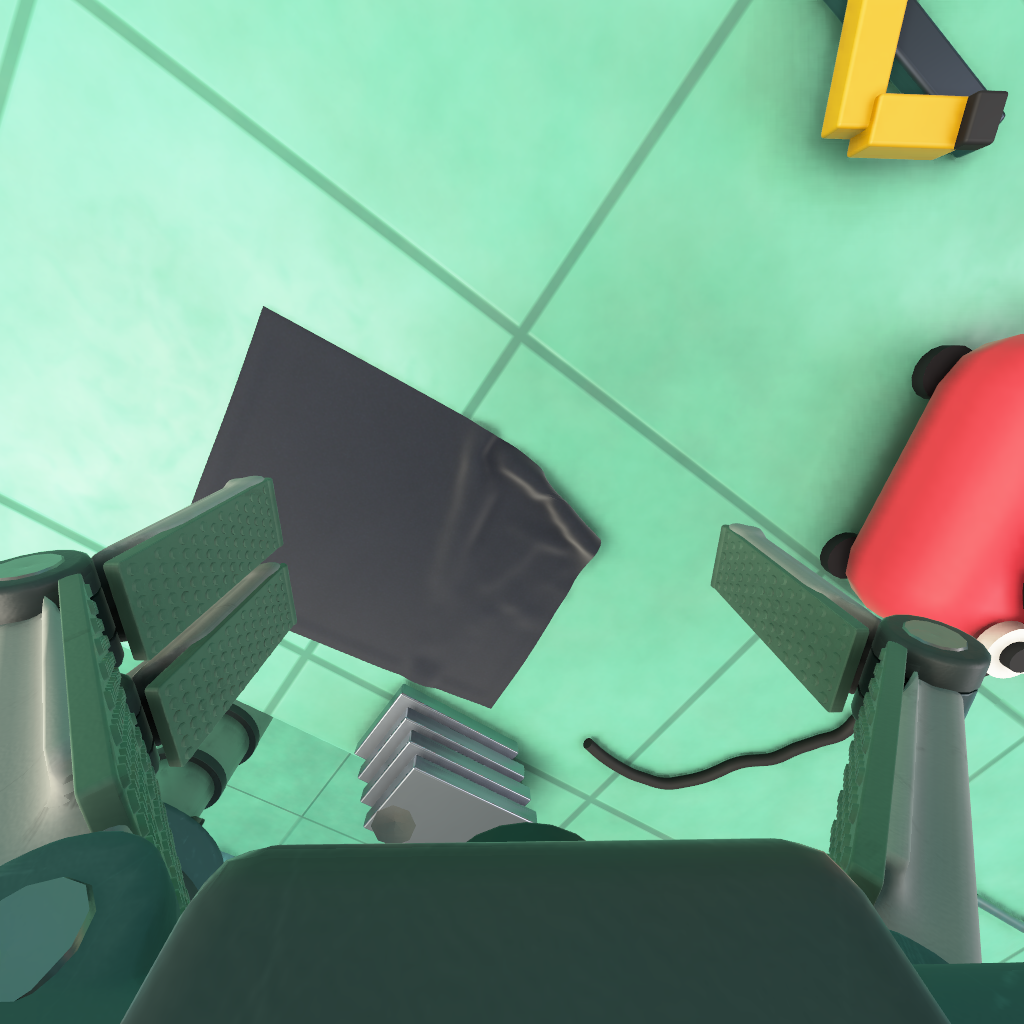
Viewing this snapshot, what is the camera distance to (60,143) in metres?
0.25

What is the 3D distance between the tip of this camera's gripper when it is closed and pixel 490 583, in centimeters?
18.5

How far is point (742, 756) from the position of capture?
1.390 feet

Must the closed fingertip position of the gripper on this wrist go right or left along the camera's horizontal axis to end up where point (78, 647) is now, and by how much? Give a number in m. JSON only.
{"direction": "left", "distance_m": 0.065}

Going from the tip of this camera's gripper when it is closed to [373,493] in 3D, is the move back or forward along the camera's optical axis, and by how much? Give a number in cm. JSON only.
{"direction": "forward", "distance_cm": 15.3}

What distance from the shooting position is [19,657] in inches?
3.09

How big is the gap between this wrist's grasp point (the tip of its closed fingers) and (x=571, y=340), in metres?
0.18

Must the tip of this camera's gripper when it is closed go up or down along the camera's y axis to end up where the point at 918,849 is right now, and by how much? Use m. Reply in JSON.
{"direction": "down", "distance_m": 0.033}

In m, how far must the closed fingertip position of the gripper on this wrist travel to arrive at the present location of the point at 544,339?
0.18

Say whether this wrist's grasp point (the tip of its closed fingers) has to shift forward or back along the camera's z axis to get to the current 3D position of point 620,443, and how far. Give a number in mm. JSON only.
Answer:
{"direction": "forward", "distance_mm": 148}

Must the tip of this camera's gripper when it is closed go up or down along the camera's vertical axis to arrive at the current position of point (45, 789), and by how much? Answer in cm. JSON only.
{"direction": "down", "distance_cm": 1.7}

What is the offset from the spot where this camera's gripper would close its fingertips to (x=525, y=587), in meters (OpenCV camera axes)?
(0.014, 0.043, 0.183)

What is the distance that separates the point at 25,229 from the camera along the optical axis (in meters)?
0.27

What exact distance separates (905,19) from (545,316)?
0.763 ft

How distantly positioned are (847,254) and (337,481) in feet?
1.20

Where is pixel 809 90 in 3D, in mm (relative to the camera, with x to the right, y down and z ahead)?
(168, -239, 258)

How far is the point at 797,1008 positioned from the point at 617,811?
20.46 inches

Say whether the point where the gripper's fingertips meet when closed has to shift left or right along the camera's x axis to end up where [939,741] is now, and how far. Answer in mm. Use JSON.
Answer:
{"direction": "right", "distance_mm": 84}

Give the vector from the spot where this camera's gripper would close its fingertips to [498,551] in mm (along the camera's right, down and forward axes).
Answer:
(-7, 14, 172)

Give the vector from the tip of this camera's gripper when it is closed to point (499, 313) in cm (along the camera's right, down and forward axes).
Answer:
(-0.5, -14.3, 11.7)
